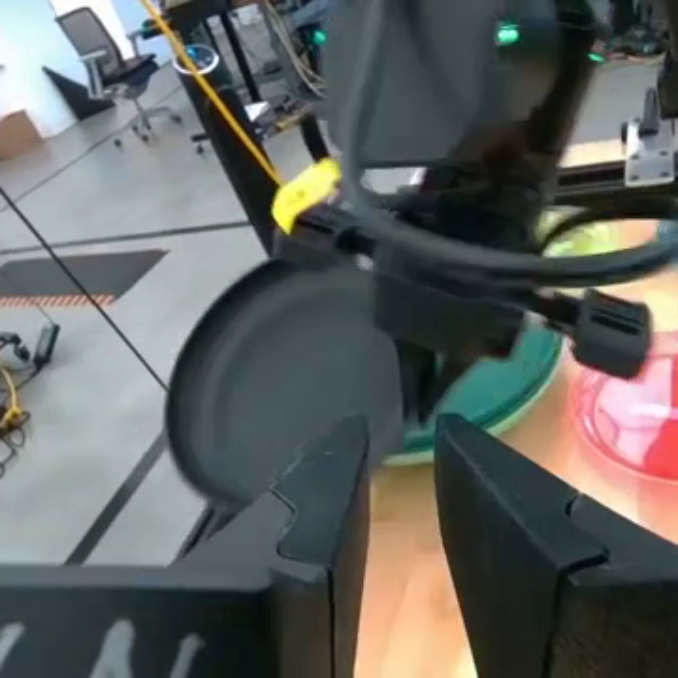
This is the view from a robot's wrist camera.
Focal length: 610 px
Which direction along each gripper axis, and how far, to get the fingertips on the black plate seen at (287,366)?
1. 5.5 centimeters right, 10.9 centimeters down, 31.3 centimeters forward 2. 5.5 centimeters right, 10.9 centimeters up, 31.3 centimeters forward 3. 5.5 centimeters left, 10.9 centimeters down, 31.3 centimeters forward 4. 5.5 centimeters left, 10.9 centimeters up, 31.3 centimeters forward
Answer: 3. 5.5 centimeters left, 10.9 centimeters down, 31.3 centimeters forward
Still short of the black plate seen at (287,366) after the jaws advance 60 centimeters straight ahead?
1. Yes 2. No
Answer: 2. No
